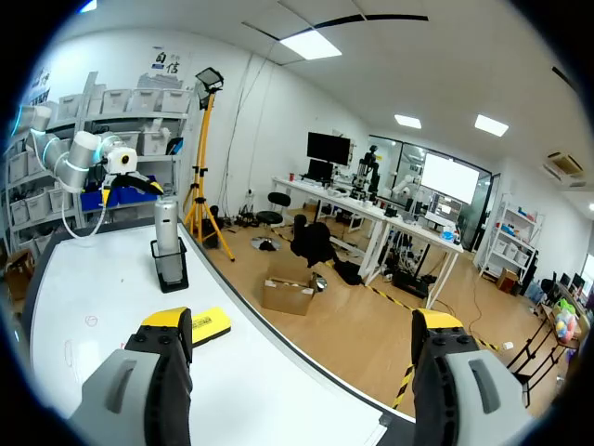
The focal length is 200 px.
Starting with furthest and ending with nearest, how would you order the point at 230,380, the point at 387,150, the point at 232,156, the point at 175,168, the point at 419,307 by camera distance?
1. the point at 387,150
2. the point at 232,156
3. the point at 175,168
4. the point at 419,307
5. the point at 230,380

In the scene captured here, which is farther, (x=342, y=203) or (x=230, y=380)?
(x=342, y=203)

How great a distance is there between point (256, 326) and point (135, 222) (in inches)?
25.63

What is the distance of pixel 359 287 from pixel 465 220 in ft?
15.132

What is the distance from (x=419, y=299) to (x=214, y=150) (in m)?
3.097

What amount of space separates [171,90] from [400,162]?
5.594 meters

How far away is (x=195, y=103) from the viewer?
174.0cm

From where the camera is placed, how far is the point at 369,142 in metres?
5.389

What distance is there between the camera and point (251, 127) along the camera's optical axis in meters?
2.572

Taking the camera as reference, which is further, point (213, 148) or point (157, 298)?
point (213, 148)

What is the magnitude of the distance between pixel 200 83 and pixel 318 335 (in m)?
2.587

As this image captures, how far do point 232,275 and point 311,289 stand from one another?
0.787 m

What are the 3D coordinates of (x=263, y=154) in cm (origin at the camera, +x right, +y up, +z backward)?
(-61.6, 115.1, -292.0)

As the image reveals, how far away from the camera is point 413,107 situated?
2.804 meters

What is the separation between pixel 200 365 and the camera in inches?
8.73

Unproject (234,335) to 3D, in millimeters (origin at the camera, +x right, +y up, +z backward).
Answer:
(-123, -197, -302)

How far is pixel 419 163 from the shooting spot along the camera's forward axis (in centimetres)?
460.9

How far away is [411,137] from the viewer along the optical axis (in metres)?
4.511

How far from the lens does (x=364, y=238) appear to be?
337.4 cm

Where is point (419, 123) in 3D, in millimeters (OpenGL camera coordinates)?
(2667, 2372, -3414)

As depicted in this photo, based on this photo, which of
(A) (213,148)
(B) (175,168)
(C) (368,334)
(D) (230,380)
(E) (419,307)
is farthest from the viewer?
(A) (213,148)

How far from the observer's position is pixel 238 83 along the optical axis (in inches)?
81.60

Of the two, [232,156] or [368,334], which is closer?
[368,334]
